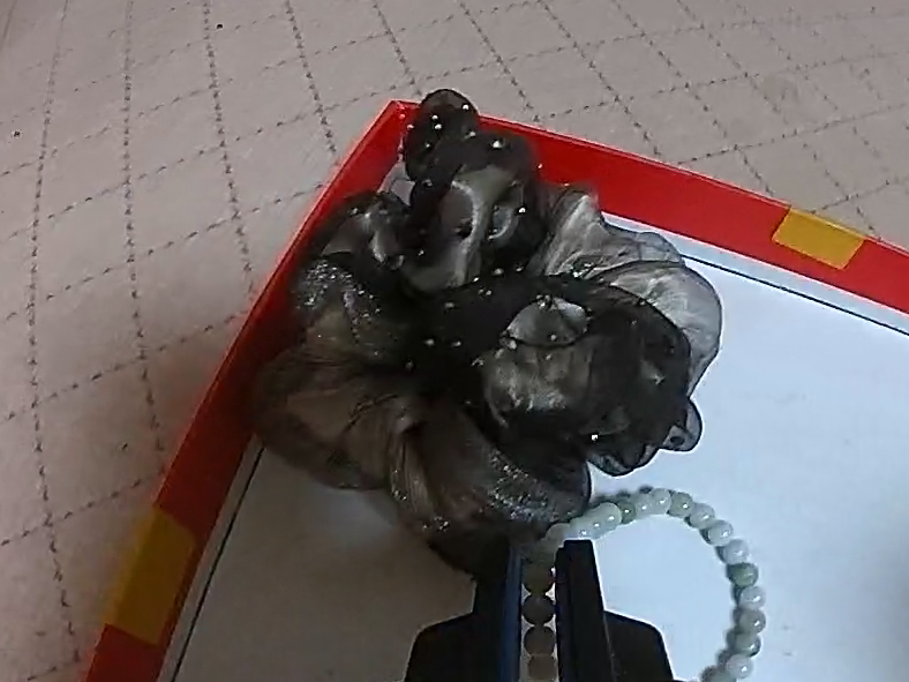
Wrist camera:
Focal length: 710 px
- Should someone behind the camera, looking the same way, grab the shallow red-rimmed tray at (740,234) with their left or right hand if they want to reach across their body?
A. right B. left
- B. left
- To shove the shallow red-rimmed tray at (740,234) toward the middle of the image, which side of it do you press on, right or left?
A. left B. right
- B. right
